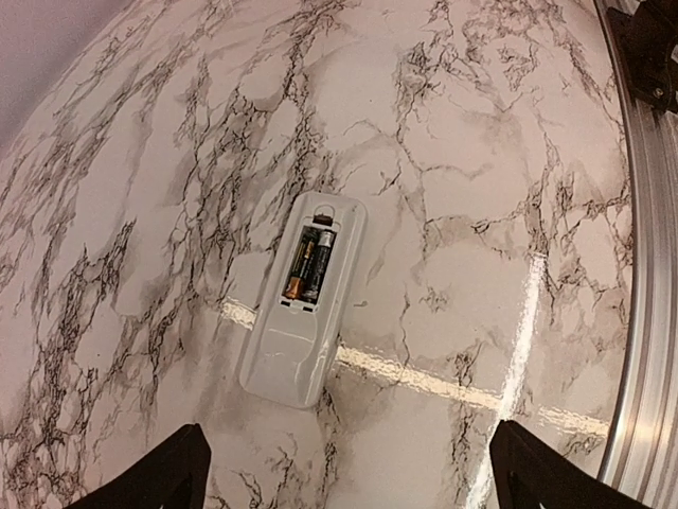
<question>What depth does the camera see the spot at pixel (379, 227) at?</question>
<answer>Roughly 235 mm.</answer>
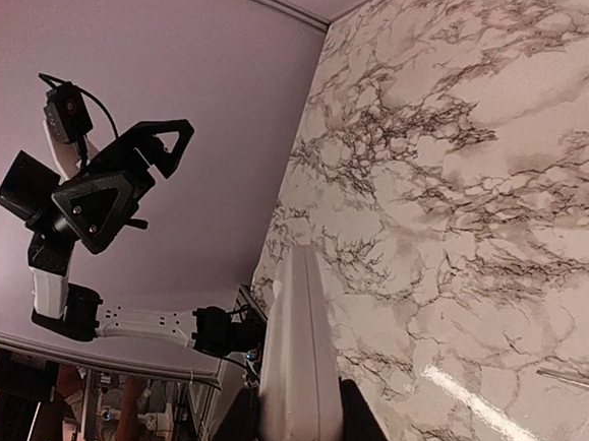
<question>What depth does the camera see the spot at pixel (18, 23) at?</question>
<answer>Roughly 567 mm.</answer>
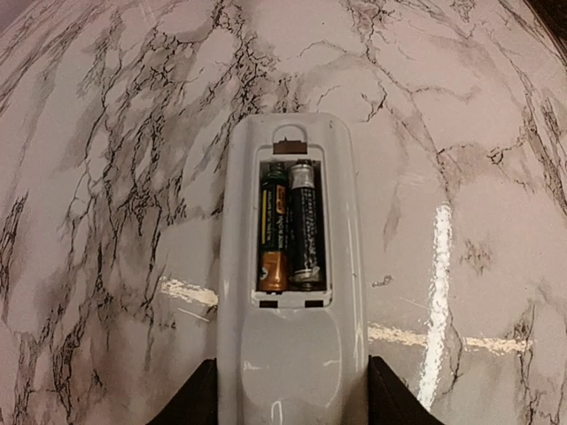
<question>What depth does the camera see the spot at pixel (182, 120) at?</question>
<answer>Roughly 140 mm.</answer>
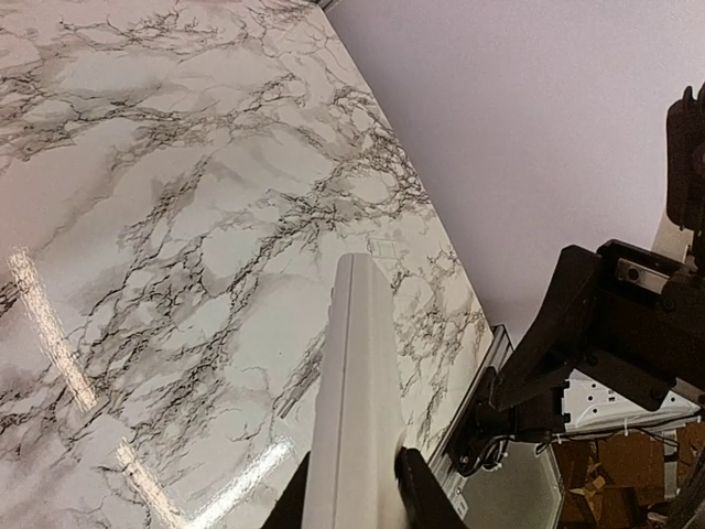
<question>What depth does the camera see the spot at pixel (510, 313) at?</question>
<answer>Roughly 681 mm.</answer>
